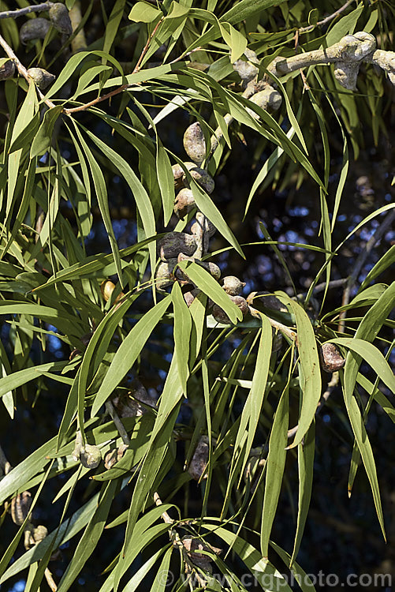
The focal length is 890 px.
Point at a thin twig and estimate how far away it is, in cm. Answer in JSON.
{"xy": [122, 86], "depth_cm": 51.8}
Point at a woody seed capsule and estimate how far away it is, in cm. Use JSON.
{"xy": [195, 143], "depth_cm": 57.8}
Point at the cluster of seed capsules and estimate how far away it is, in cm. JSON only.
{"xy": [196, 234], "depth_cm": 57.5}
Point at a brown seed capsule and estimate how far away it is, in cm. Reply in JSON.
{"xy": [199, 460], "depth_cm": 59.3}
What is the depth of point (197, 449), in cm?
59.7
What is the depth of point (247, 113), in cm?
52.7
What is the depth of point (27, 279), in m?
0.551
